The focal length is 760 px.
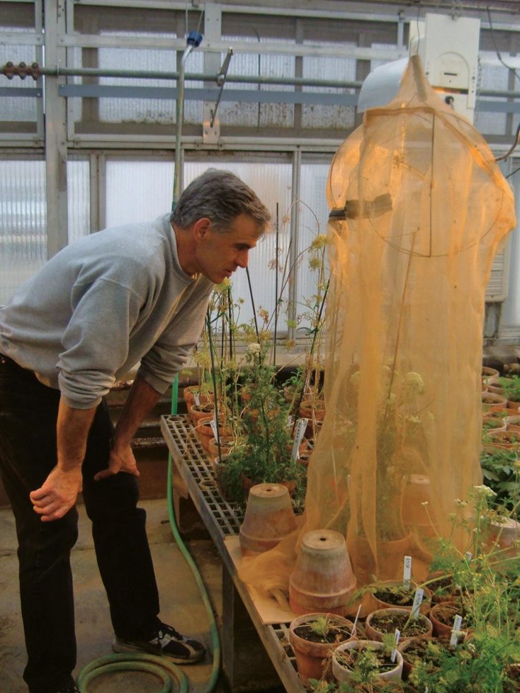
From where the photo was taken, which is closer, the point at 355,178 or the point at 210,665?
the point at 355,178

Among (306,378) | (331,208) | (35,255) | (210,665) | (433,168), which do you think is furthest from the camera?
(35,255)

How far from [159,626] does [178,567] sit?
2.15ft

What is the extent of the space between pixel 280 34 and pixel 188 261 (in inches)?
108

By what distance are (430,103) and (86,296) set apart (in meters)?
0.93

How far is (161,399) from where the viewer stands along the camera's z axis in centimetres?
416

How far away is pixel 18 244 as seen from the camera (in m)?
4.11

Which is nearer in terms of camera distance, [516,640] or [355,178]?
[516,640]

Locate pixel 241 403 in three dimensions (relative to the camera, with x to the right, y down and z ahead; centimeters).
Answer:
(-8, 26, 347)

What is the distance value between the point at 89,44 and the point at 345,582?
10.4ft

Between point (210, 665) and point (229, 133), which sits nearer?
point (210, 665)

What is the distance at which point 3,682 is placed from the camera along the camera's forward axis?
2428 mm

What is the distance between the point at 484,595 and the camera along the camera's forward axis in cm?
148

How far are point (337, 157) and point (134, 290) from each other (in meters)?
0.66

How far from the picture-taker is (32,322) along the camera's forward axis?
2061 millimetres

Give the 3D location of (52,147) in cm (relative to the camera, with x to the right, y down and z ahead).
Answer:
(-109, -105, 400)

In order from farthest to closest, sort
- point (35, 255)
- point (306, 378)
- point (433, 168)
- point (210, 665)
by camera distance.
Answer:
point (35, 255), point (306, 378), point (210, 665), point (433, 168)

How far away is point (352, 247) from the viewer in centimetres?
186

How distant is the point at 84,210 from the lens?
13.7ft

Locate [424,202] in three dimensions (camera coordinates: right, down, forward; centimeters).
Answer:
(38, -33, 176)

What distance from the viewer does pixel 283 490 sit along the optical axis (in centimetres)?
214

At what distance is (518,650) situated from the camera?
1.24 meters

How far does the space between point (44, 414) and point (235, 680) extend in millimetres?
1025
